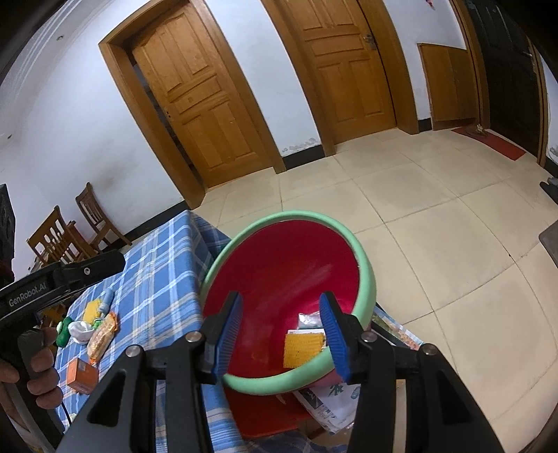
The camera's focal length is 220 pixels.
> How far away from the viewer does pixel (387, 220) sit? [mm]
around 961 mm
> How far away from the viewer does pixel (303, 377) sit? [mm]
around 156 mm
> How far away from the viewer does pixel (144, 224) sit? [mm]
around 2034 mm
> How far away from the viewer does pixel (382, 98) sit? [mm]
around 1541 mm
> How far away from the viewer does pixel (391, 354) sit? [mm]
around 64 mm
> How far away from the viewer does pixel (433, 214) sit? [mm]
around 862 mm
